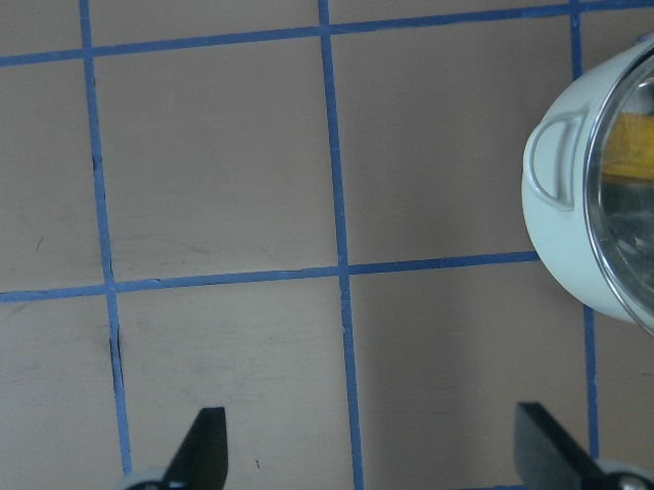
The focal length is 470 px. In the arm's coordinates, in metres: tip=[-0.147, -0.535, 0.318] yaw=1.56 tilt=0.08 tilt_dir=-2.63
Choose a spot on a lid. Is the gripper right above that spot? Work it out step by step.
Lid: at (618, 179)
Spot straight below the gripper: (355, 293)
Error right in the picture ≈ 0.219 m
Error up in the picture ≈ 0.104 m
Picture right, in the arm's axes = (cos(yaw), sin(yaw)) = (cos(1.56), sin(1.56)) = (0.011, 1.000)
Picture up, in the arm's axes = (-sin(yaw), cos(yaw)) = (-1.000, 0.011)
Move = error right × picture right + error up × picture up = 0.219 × (0.011, 1.000) + 0.104 × (-1.000, 0.011) = (-0.102, 0.220) m
Goal = tip + move = (-0.147, -0.535) + (-0.102, 0.220) = (-0.249, -0.315) m
Length of the move = √((-0.102)² + 0.220²) = 0.242 m
Lined up (within 0.02 m)? 0.242 ≥ 0.02, so no
